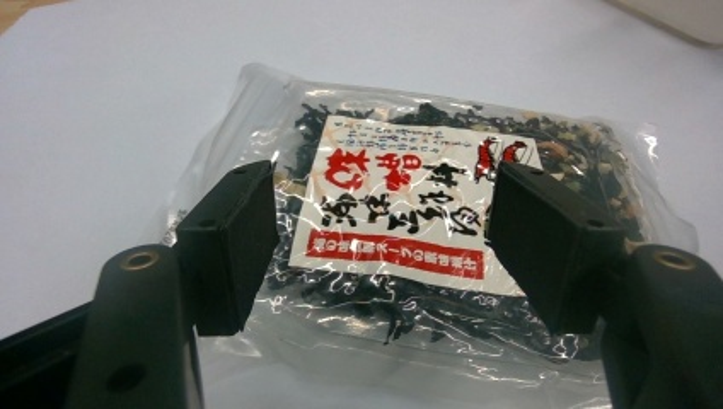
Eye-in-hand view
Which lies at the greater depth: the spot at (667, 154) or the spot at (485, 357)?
The spot at (667, 154).
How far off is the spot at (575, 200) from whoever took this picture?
Around 9 cm.
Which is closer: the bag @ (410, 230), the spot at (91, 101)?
The bag @ (410, 230).
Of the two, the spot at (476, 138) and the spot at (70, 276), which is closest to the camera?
The spot at (70, 276).
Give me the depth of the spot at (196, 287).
Around 8 cm.
